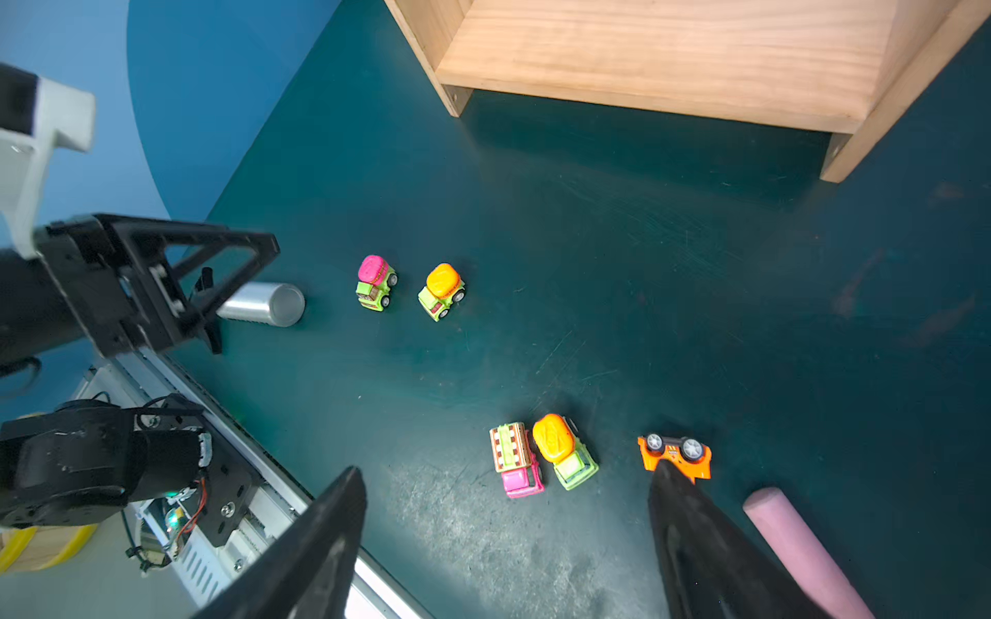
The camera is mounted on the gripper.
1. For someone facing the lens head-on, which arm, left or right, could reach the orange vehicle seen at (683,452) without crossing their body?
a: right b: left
b
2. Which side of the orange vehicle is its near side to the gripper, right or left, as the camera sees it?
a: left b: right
a
